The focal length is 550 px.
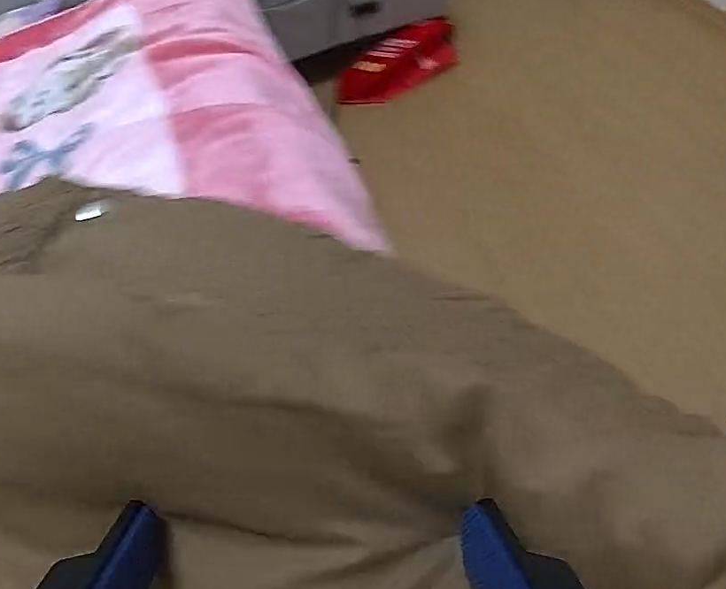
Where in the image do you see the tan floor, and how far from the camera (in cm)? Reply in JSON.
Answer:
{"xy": [580, 169], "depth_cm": 103.6}

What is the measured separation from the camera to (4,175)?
506mm

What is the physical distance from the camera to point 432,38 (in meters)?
1.29

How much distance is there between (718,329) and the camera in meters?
0.78

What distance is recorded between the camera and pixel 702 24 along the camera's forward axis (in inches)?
53.82

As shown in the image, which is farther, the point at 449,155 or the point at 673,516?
the point at 449,155

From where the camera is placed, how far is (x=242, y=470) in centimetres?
11.7

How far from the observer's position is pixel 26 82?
0.68 meters

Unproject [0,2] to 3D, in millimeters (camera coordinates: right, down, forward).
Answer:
(-835, -758, 970)

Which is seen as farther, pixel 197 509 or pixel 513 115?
pixel 513 115

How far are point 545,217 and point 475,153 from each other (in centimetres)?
22.4

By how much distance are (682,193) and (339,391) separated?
1.09 m

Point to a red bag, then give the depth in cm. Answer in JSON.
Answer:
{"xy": [398, 58], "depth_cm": 127.0}

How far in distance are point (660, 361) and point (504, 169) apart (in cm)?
49.4

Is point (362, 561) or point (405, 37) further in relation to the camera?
point (405, 37)

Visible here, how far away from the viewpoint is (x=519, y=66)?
1.29 m

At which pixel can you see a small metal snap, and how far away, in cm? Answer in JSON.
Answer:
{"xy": [88, 213], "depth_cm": 18.8}

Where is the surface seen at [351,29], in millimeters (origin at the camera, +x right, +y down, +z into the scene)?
(-16, -665, 1253)

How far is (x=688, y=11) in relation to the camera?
1424 millimetres

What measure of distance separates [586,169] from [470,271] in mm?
369
